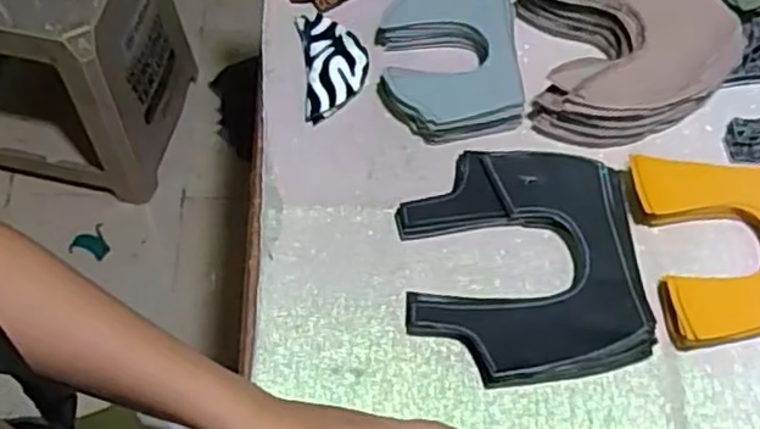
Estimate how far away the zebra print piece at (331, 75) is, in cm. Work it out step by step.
Endpoints: (318, 12), (330, 116)
Actual span ≈ 9.4 cm
Span in pixels = √((330 − 318)² + (116 − 12)²) = 105 px
Focal length ≈ 780 px
Distance = focal length × actual span ÷ span in pixels = 780 × 9.4 ÷ 105 = 69.8 cm
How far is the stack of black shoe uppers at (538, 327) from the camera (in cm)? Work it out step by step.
Endpoints: (405, 320), (656, 320)
Actual span ≈ 19.7 cm
Span in pixels = 656 − 405 = 251 px
Distance = focal length × actual span ÷ span in pixels = 780 × 19.7 ÷ 251 = 61.2 cm
